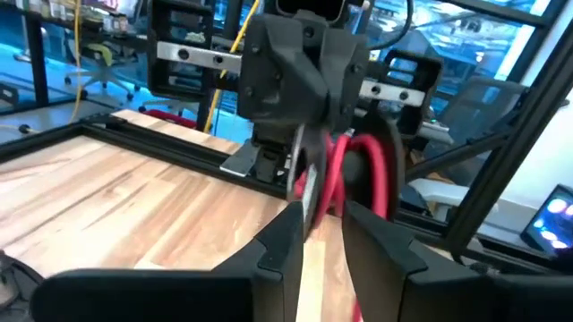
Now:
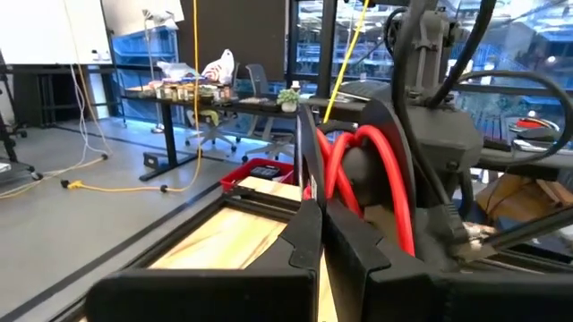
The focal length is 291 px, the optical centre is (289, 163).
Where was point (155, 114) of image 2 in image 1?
[21, 35]
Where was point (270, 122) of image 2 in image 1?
hidden
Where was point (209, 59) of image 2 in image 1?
out of view
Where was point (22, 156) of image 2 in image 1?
out of view
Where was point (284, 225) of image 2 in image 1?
[156, 161]
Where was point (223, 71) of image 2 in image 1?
[123, 1]
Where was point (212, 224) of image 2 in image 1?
[56, 150]
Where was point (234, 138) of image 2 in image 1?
[131, 85]
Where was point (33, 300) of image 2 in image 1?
out of view
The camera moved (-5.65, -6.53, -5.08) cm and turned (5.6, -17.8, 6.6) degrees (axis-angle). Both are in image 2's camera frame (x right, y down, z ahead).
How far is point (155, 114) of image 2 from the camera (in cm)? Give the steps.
Match in image 1: (21, 35)
Lens distortion: small
With the camera's turn undone = (21, 35) rotated by (-5.6, 17.8, -6.6) degrees = (151, 108)
Disparity in y = 108 − 114 = -6 px, too small to triangulate
Estimated depth ≈ 452.0 cm
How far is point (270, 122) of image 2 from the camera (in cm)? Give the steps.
Match in image 1: hidden, so can't triangulate
Estimated depth ≈ 301.7 cm
